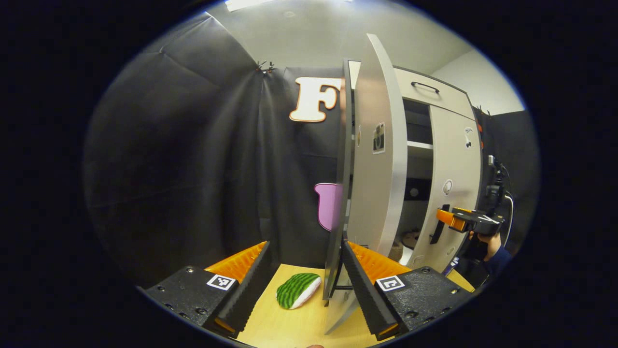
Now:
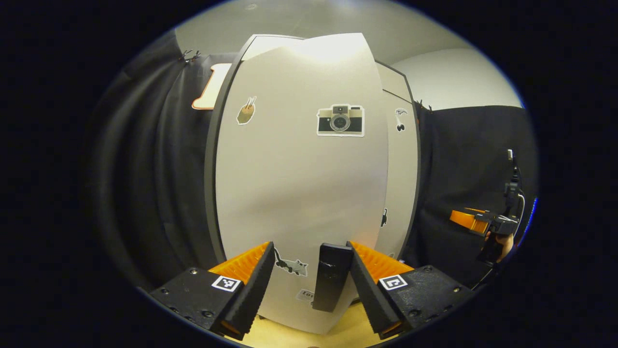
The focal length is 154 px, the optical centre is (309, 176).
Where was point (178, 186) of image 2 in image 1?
[278, 187]
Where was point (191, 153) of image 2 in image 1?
[293, 159]
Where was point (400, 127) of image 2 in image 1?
[468, 144]
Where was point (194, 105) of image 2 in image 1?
[291, 117]
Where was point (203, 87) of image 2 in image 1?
[295, 100]
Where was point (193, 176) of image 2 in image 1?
[295, 179]
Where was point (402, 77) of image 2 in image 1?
[464, 94]
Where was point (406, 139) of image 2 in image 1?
[470, 155]
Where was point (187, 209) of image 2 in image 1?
[284, 206]
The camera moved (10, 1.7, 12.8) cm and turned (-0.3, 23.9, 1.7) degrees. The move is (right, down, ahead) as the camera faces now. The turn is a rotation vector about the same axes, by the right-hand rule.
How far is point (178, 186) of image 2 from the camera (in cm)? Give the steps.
In image 1: (278, 187)
Lens distortion: too large to triangulate
Depth by eye ≈ 42.0 cm
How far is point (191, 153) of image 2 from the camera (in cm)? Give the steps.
In image 1: (293, 159)
Lens distortion: too large to triangulate
Depth by eye ≈ 43.9 cm
